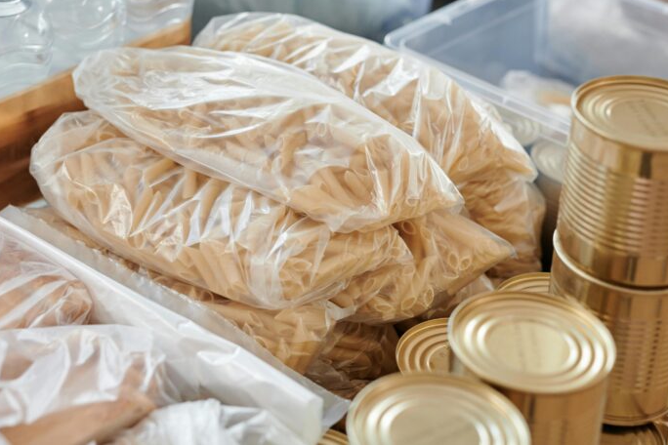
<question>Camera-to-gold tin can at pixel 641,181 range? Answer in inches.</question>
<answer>31.6 inches.</answer>
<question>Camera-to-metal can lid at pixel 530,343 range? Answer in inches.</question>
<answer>32.0 inches.</answer>
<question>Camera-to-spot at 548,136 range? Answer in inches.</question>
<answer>44.2 inches.</answer>
